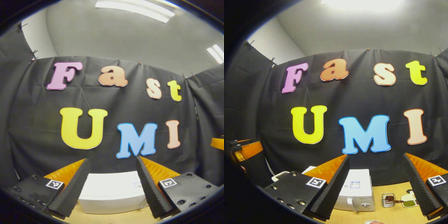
Comparing the point at column 357, row 180 and the point at column 390, row 138, the more distant object is the point at column 390, row 138.
Between the point at column 303, row 83 and the point at column 384, row 145, the one more in the foreground is the point at column 384, row 145.
The distance between the lens and the point at column 355, row 96 is 74.0 cm.
The point at column 355, row 96 and the point at column 357, row 180 are 61.9 cm apart.
From where the picture was taken, the point at column 359, row 122 is about 70.9 cm away.
Along the camera's viewing axis, the point at column 443, row 65 is 47.0 cm out.
